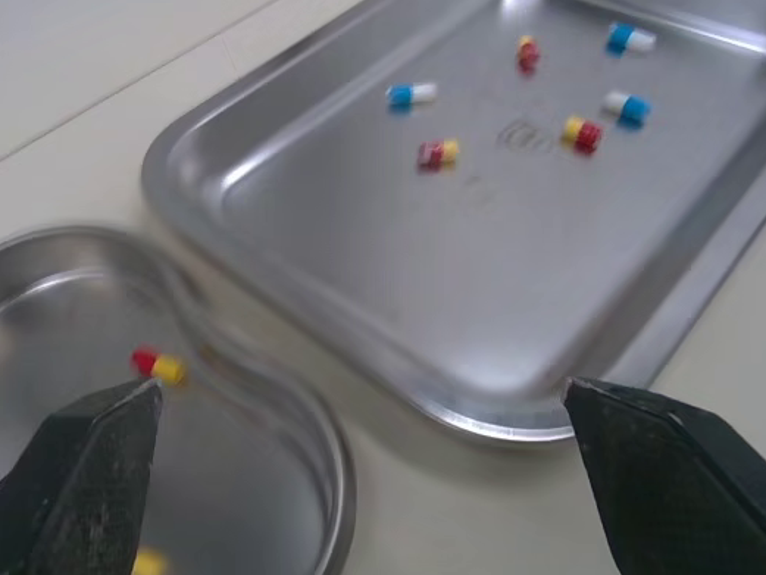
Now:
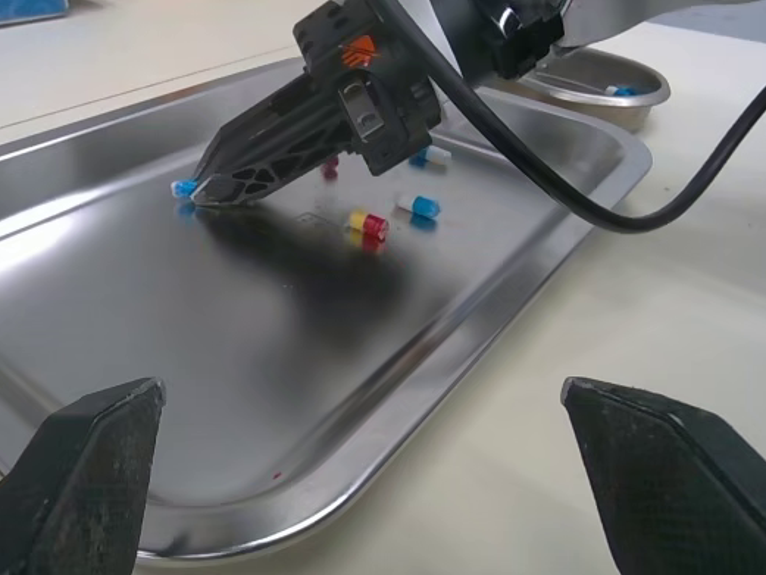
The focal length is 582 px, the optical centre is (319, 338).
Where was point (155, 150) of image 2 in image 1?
[366, 56]
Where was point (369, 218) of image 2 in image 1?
[585, 128]
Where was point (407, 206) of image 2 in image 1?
[615, 109]
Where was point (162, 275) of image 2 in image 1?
[410, 192]
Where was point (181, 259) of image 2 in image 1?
[422, 175]
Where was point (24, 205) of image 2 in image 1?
[273, 125]
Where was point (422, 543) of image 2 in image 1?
hidden
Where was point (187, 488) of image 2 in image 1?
[489, 380]
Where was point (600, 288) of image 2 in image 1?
out of view
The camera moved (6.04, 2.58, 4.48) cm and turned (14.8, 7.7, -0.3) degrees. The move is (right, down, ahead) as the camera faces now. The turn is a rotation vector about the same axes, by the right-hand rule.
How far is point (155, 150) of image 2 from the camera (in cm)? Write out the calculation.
Same point in image 1: (366, 56)
Lens distortion: small
Without the rotation = (366, 56) rotated by (-14.8, -7.7, 0.3) degrees = (288, 225)
Parallax in x = 288 - 155 = 133 px
Pixels from centre = 288 - 319 = -31 px
Depth = (focal length * move right - pixels from centre * move ahead) / parallax = (582 * 6.04 - (-31) * 4.48) / 133 = (3515.28 - (-138.88)) / 133 = 3654.16 / 133 = 27.5 cm
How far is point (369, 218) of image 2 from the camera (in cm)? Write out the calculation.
Same point in image 1: (585, 128)
Lens distortion: small
Without the rotation = (585, 128) rotated by (-14.8, -7.7, 0.3) degrees = (484, 294)
Parallax in x = 484 - 369 = 115 px
Pixels from centre = 484 - 319 = 165 px
Depth = (focal length * move right - pixels from centre * move ahead) / parallax = (582 * 6.04 - 165 * 4.48) / 115 = (3515.28 - 739.2) / 115 = 2776.08 / 115 = 24.1 cm
